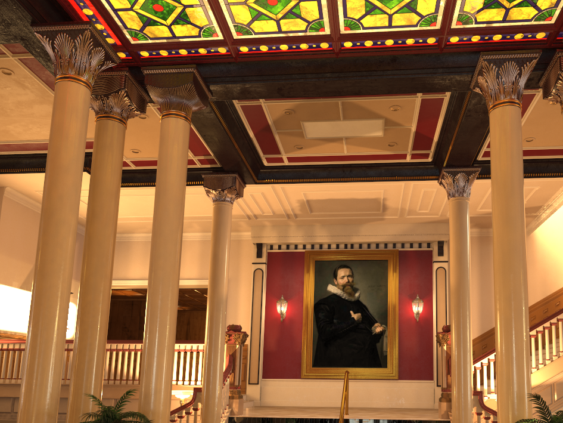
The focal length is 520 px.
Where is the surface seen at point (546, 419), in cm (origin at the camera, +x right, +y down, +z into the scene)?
(239, 184, 423)

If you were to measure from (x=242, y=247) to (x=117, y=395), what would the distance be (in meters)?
5.71

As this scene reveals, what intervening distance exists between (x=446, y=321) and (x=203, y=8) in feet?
32.2

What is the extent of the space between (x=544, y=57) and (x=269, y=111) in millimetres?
3808

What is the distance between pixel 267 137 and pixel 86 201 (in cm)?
590

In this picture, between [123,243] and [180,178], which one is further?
[123,243]

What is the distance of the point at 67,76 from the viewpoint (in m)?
6.00

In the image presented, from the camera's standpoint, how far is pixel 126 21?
21.0ft

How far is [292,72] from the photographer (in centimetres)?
680

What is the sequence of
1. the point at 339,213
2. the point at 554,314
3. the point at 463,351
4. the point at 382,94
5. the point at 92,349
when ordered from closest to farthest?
the point at 92,349
the point at 382,94
the point at 463,351
the point at 554,314
the point at 339,213

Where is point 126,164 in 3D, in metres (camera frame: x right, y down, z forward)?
(-2.93, -0.83, 10.37)

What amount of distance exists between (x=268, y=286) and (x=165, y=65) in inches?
317

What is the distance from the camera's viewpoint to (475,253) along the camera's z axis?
44.7 ft

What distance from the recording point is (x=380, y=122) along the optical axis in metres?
8.31

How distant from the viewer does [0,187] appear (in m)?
12.1

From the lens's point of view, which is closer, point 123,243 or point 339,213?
point 339,213

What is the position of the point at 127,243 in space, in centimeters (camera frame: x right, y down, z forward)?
(-440, 95, 1545)

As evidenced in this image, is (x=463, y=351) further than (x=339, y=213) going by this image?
No

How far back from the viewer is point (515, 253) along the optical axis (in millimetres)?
5397

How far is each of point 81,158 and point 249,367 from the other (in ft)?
29.1

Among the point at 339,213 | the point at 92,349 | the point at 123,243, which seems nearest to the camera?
the point at 92,349

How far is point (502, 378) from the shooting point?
5.07m

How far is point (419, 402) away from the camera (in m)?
12.4
